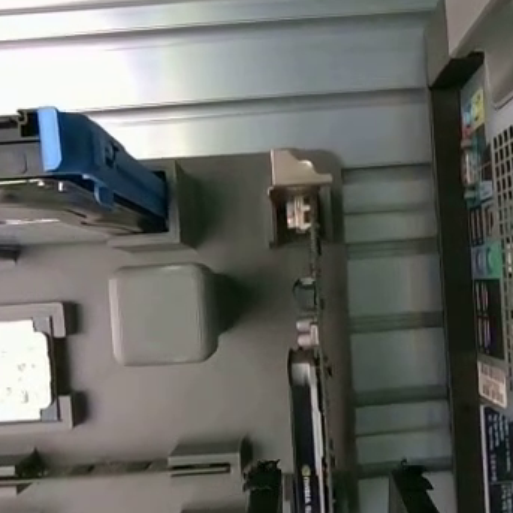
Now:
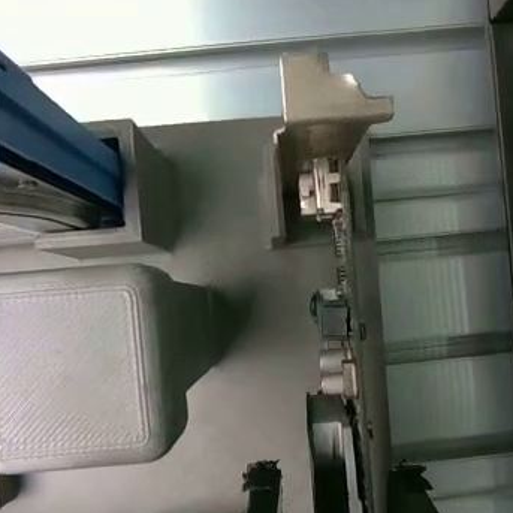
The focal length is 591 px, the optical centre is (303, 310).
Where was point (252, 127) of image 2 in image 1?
[254, 160]
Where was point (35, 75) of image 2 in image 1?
[99, 117]
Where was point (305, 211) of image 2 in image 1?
[290, 225]
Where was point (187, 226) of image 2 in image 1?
[209, 230]
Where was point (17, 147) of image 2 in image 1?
[119, 191]
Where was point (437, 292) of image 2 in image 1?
[389, 281]
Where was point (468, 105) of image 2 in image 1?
[415, 145]
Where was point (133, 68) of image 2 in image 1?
[171, 113]
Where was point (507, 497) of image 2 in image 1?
[436, 431]
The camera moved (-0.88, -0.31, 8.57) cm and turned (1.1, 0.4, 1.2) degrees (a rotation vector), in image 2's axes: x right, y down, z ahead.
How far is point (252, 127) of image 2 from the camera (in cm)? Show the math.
In image 1: (254, 160)
Lens distortion: small
Corrected for the turn = (254, 160) rotated by (-1.1, -0.4, -1.2) degrees = (247, 173)
Shift in y = 173 - 127 = 46 px
Pixels from centre = 173 - 310 = -137 px
Depth = (focal length × move down - pixels from centre × move ahead) / shift = (591 × (-0.31) - (-137) × 8.57) / 46 = (-183.21 - (-1174.09)) / 46 = 990.88 / 46 = 21.5 cm
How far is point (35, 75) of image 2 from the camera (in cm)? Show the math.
In image 1: (99, 117)
Lens distortion: small
Corrected for the turn = (99, 117) rotated by (-1.1, -0.4, -1.2) degrees = (92, 133)
Shift in y = 133 - 75 = 58 px
Pixels from centre = 133 - 310 = -177 px
Depth = (focal length × move down - pixels from centre × move ahead) / shift = (591 × (-0.31) - (-177) × 8.57) / 58 = (-183.21 - (-1516.89)) / 58 = 1333.68 / 58 = 23.0 cm
